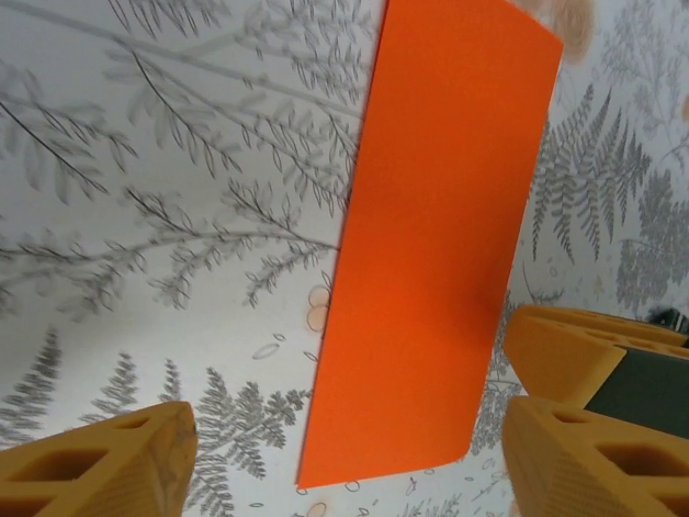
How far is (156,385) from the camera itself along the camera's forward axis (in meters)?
0.122

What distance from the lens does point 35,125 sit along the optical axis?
0.096 m

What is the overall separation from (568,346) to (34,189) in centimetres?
15.9

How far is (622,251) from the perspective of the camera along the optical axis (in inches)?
11.51

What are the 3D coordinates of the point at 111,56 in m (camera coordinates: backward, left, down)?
(-0.102, 0.056, -0.048)

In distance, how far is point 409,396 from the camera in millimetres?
188

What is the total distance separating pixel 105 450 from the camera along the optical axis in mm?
70

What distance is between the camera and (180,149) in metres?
0.115

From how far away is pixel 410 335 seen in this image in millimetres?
182

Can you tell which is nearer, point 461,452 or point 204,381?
point 204,381

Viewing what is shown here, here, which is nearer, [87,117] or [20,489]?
[20,489]

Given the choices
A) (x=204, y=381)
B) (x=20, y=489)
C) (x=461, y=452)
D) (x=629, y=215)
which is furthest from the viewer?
(x=629, y=215)

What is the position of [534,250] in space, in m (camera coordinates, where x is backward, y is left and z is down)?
(-0.227, -0.100, -0.004)

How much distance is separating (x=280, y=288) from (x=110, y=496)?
0.083 metres

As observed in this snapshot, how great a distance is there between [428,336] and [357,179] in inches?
3.09

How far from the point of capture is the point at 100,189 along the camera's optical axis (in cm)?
10.6

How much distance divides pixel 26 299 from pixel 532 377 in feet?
0.501

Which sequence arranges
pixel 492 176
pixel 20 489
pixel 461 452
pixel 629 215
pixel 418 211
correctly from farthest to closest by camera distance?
pixel 629 215 → pixel 461 452 → pixel 492 176 → pixel 418 211 → pixel 20 489

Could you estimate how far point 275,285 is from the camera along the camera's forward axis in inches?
5.49

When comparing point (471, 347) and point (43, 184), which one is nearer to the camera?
point (43, 184)

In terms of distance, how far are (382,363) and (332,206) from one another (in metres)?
0.069

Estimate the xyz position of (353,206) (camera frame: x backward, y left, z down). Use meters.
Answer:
(-0.152, -0.003, -0.018)

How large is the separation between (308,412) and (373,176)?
8.8cm
